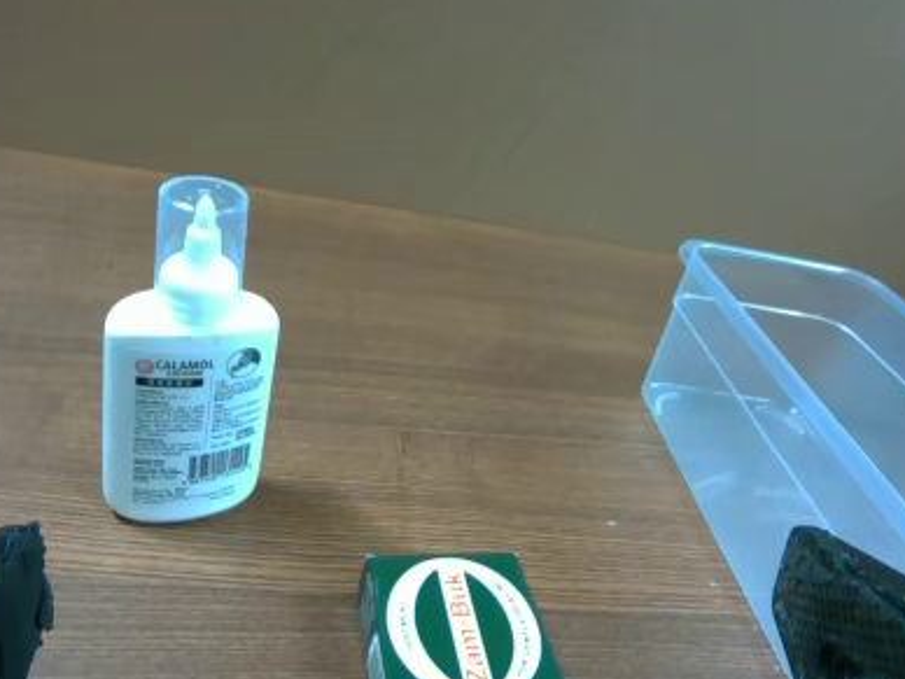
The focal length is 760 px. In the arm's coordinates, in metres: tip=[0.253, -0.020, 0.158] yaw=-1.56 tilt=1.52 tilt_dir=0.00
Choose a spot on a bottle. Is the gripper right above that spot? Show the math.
Bottle: at (190, 330)
Where the gripper would land: below the picture
Gap right in the picture ≈ -0.062 m
Gap up in the picture ≈ 0.156 m
Picture right, in the arm's axes = (cos(yaw), sin(yaw)) = (cos(-1.56), sin(-1.56)) = (0.011, -1.000)
Picture up, in the arm's axes = (-sin(yaw), cos(yaw)) = (1.000, 0.011)
Move = gap right × picture right + gap up × picture up = -0.062 × (0.011, -1.000) + 0.156 × (1.000, 0.011) = (0.155, 0.064) m
New position = tip + move = (0.253, -0.020) + (0.155, 0.064) = (0.408, 0.044) m
Distance to move = √(0.155² + 0.064²) = 0.168 m
Lined up (within 0.02 m)? 0.168 ≥ 0.02, so no
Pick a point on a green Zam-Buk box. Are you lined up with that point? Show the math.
Green Zam-Buk box: at (453, 631)
Where the gripper would land: below the picture
Gap right in the picture ≈ 0.047 m
Gap up in the picture ≈ 0.105 m
Picture right, in the arm's axes = (cos(yaw), sin(yaw)) = (cos(-1.56), sin(-1.56)) = (0.011, -1.000)
Picture up, in the arm's axes = (-sin(yaw), cos(yaw)) = (1.000, 0.011)
Move = gap right × picture right + gap up × picture up = 0.047 × (0.011, -1.000) + 0.105 × (1.000, 0.011) = (0.106, -0.046) m
New position = tip + move = (0.253, -0.020) + (0.106, -0.046) = (0.359, -0.066) m
Distance to move = √(0.106² + (-0.046)²) = 0.116 m
Lined up (within 0.02 m)? 0.116 ≥ 0.02, so no
